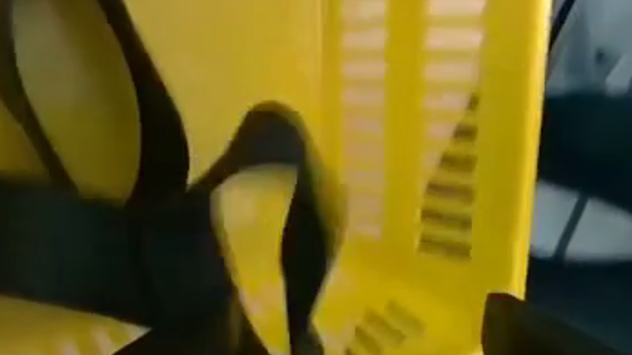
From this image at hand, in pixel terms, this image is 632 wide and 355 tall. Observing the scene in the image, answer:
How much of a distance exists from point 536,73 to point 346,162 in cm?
5.5

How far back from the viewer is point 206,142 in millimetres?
142

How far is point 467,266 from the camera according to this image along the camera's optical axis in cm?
14.5

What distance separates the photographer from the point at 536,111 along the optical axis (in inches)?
5.22

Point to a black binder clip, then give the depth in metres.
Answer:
(142, 250), 0.107 metres

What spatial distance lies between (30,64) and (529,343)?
0.340ft

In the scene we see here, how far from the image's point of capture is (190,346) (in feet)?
0.26

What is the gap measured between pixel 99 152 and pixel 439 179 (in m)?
0.08

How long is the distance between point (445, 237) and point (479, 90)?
3.7cm

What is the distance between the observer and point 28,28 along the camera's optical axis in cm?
11.4

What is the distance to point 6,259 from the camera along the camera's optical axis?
0.11 metres

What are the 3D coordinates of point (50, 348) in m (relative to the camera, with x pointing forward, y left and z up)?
(0.126, 0.059, -0.038)

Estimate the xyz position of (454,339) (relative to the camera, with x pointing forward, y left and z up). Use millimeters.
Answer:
(134, -32, -37)

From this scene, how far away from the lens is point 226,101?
143 millimetres

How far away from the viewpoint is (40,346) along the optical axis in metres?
0.13
